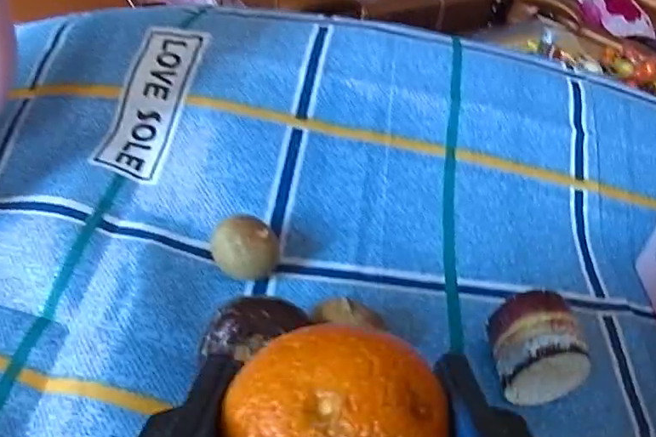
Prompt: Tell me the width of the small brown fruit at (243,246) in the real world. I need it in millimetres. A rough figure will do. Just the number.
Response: 27

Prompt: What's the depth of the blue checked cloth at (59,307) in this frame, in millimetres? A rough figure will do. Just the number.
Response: 175

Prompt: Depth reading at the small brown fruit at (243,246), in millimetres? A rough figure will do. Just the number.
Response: 195

